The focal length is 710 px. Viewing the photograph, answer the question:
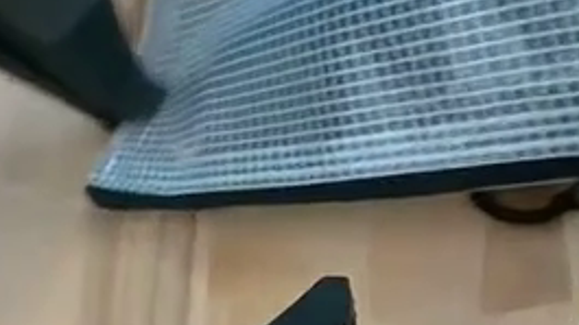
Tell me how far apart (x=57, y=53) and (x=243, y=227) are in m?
0.065

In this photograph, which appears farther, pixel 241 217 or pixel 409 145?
pixel 241 217

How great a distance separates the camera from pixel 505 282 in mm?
149

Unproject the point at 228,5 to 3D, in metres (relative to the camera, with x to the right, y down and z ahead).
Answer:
(-0.016, -0.044, 0.209)

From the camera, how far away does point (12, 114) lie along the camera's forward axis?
11.28 inches

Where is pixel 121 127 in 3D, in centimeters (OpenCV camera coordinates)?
(-4.8, -1.0, 22.0)

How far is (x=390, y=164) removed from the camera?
0.511 feet

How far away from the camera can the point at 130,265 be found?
0.217m

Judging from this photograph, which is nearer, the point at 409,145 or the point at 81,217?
the point at 409,145

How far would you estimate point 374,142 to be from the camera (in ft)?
0.523

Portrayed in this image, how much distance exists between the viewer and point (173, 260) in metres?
0.208

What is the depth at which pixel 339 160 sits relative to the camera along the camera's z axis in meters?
0.165

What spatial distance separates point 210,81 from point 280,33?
2.8cm

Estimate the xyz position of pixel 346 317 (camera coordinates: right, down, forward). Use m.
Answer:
(0.007, 0.019, 0.087)

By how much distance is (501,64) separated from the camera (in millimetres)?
140

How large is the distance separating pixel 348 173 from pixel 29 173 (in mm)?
143

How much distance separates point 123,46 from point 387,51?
84mm

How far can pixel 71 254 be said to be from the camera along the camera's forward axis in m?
0.233

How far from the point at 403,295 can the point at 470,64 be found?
5.6 cm

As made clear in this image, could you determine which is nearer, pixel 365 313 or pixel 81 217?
pixel 365 313

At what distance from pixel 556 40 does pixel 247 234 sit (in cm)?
9.9
